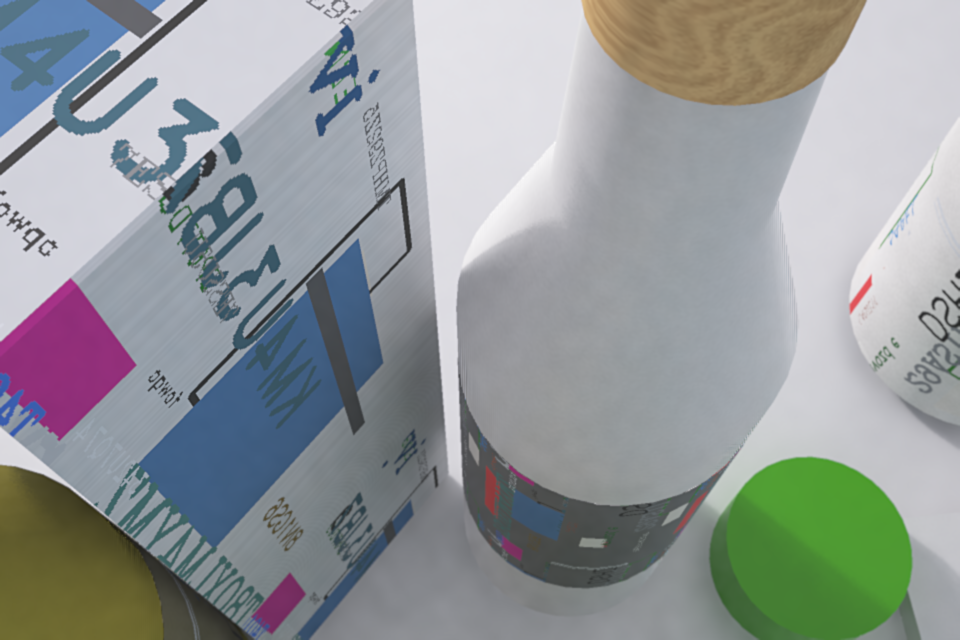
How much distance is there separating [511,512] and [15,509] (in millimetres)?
98

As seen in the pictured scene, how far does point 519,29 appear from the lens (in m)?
0.387

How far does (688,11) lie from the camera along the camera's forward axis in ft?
0.324

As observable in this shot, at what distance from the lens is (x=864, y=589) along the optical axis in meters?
0.277

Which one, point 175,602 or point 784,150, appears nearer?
point 784,150

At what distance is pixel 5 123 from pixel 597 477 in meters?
0.107

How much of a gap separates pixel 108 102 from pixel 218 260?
2.3 centimetres

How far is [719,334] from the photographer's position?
152 millimetres

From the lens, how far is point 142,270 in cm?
11.9

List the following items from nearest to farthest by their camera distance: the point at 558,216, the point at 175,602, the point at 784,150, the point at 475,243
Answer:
1. the point at 784,150
2. the point at 558,216
3. the point at 475,243
4. the point at 175,602

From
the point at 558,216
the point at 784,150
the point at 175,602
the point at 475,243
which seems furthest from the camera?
the point at 175,602

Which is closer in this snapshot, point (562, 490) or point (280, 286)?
point (280, 286)

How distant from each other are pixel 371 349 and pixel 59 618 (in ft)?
0.228

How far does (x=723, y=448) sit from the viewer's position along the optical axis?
0.576 feet

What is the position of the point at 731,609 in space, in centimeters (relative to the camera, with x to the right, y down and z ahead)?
(7.0, 8.1, 29.3)

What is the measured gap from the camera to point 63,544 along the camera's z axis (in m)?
0.169

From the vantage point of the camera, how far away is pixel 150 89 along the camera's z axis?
4.77 inches

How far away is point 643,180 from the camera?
12.5 cm

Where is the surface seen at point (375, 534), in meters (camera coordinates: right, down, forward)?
(-0.028, 0.058, 0.283)

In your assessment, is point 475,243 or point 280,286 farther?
point 475,243

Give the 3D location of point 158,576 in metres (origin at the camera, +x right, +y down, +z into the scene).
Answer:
(-0.062, 0.049, 0.201)

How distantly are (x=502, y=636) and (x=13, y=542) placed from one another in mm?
164
